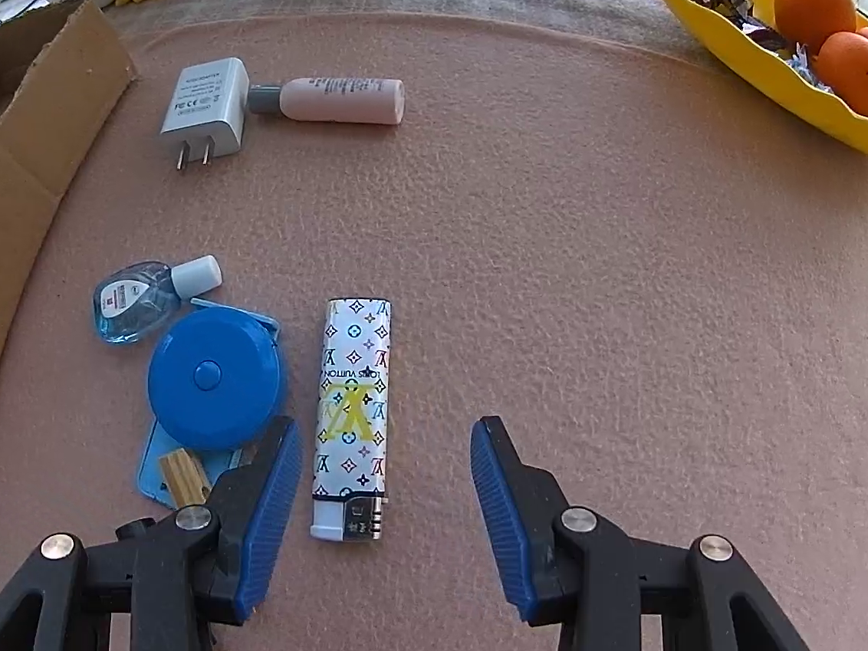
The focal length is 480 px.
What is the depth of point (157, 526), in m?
0.071
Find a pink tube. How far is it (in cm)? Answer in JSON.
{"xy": [340, 100], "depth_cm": 18.9}
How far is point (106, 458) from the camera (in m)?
0.158
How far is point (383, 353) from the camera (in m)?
0.156
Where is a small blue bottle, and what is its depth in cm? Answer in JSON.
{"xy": [134, 300], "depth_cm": 16.3}
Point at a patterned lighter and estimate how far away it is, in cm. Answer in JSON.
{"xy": [350, 419], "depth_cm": 14.8}
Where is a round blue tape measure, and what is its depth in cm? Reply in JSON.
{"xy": [215, 376], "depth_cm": 14.8}
